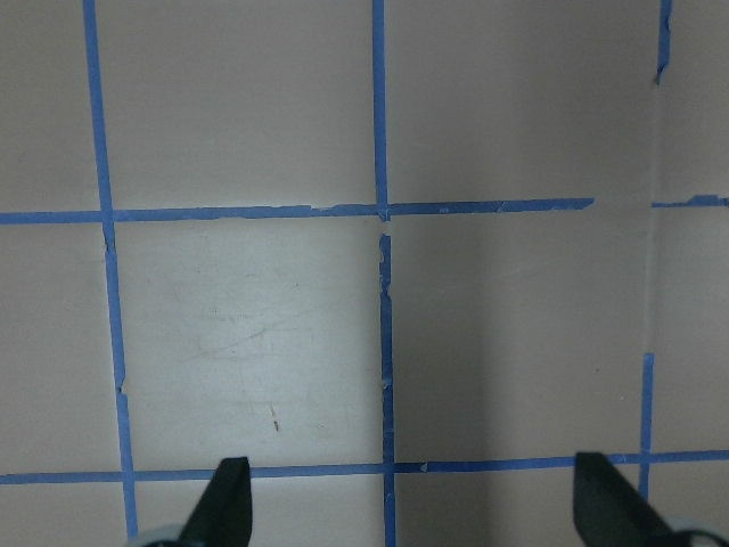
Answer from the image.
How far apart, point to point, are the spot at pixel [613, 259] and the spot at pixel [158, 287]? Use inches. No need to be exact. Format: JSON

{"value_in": 16}

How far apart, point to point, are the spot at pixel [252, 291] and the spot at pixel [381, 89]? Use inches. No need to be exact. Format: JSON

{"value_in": 8}

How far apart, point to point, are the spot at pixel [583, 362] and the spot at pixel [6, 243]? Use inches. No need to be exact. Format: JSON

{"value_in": 21}

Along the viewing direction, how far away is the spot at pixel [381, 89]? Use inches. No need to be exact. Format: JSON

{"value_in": 18}

